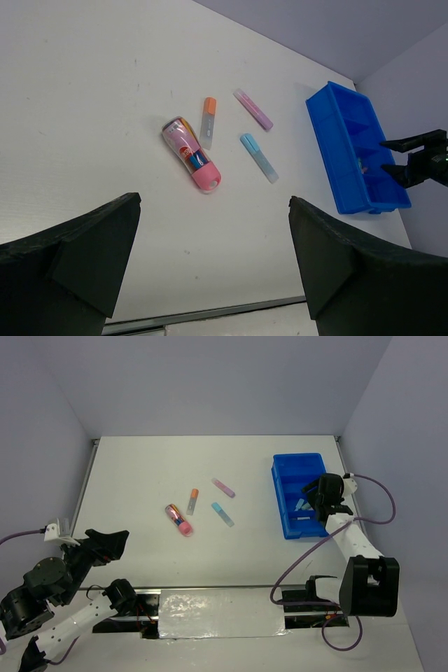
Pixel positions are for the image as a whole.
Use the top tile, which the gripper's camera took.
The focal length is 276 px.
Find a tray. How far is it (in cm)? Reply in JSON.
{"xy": [341, 168], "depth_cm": 66.4}
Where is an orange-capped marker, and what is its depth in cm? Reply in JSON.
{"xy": [208, 122], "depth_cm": 53.4}
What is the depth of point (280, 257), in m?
0.512
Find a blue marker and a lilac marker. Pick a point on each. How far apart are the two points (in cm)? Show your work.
Blue marker: at (259, 157), depth ≈ 58.0 cm
Lilac marker: at (257, 114), depth ≈ 62.0 cm
Difference across the image ≈ 10.0 cm
Depth difference = 62.0 − 58.0 = 4.0 cm
Total distance = √(difference across the image² + depth difference²) = √(10.0² + 4.0²) = 10.8 cm
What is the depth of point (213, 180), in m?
0.457
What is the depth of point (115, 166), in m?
0.412
